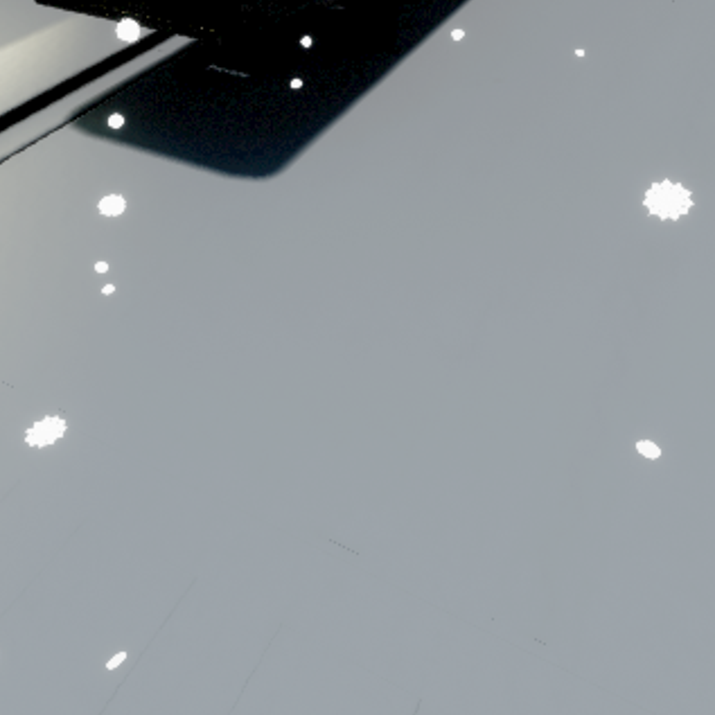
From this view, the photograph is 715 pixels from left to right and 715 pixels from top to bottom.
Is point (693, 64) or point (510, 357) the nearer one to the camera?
point (510, 357)

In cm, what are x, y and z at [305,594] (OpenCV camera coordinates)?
(-29, 128, 433)

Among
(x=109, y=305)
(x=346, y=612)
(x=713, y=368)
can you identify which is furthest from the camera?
(x=109, y=305)

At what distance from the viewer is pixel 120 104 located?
27.2ft

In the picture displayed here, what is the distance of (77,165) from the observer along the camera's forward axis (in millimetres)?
7395

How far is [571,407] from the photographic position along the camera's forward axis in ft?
16.8

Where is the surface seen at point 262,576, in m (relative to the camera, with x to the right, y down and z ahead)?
(-0.54, 1.20, 4.40)

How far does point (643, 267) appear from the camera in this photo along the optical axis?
6109 mm

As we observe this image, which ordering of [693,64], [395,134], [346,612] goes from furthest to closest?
1. [693,64]
2. [395,134]
3. [346,612]

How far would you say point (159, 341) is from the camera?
5660mm

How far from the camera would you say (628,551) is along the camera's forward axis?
443 centimetres

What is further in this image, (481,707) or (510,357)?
(510,357)

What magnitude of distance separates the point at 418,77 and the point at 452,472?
5715 millimetres

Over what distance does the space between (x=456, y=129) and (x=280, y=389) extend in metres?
4.04

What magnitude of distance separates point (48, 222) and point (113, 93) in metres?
2.56

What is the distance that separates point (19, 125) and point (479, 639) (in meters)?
7.09

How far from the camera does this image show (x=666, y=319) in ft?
18.7

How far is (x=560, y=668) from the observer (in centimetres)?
403

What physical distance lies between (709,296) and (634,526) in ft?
7.70

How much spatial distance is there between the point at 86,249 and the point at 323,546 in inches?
142

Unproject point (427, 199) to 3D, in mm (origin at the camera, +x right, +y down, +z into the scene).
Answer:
(683, -1565, 6856)

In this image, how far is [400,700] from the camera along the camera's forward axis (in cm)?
395

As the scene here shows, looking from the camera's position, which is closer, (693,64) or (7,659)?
(7,659)
